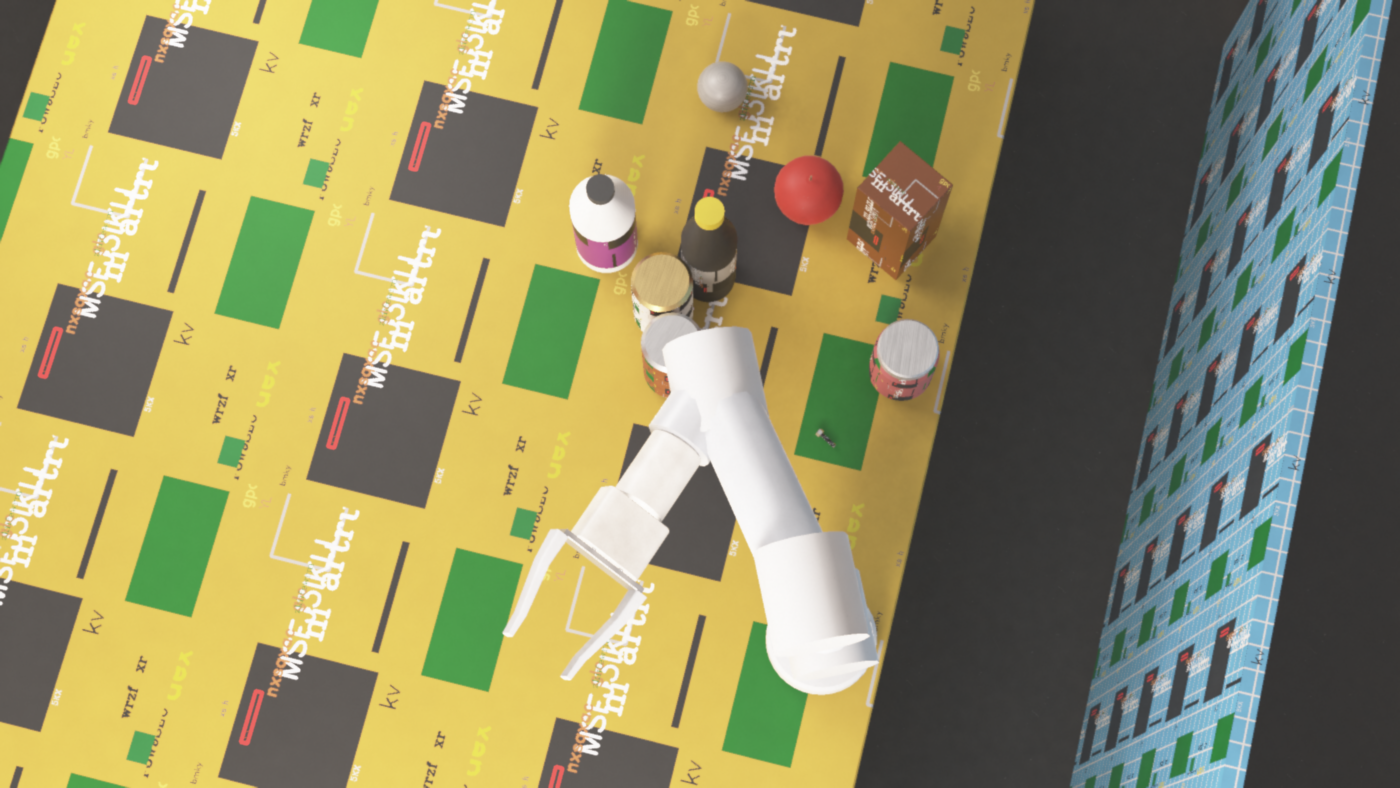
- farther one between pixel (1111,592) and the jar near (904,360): pixel (1111,592)
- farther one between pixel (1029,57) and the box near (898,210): pixel (1029,57)
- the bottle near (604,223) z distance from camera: 7.9 ft
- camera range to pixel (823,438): 8.2 ft
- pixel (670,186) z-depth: 8.4 ft
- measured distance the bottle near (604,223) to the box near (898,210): 1.0 ft
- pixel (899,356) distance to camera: 7.9 ft
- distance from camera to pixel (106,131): 8.5 ft
